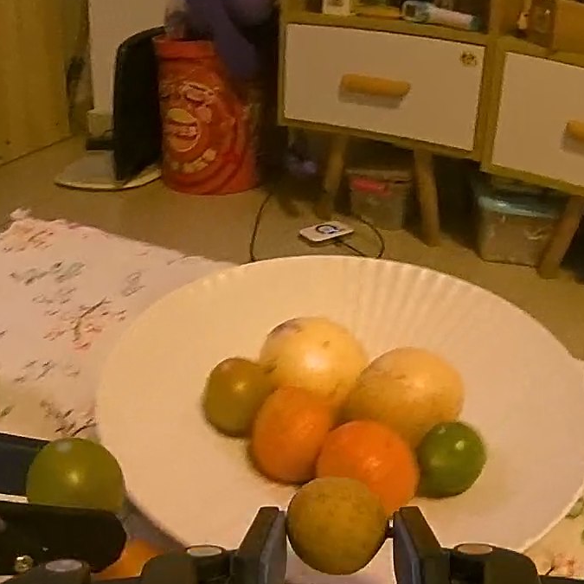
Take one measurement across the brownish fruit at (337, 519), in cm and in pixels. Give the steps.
Physical span ~ 2.3 cm
Endpoints: (332, 574), (341, 478)
Span in pixels = sqrt((341 - 332)**2 + (574 - 478)**2) = 96 px
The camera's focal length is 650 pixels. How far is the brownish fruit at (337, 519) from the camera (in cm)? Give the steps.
Distance = focal length * physical span / span in pixels = 650 * 2.3 / 96 = 15.6 cm
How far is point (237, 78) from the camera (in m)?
1.21
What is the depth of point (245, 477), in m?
0.26
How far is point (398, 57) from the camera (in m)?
0.99
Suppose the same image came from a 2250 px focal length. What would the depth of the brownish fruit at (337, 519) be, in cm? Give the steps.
Distance = focal length * physical span / span in pixels = 2250 * 2.3 / 96 = 53.9 cm
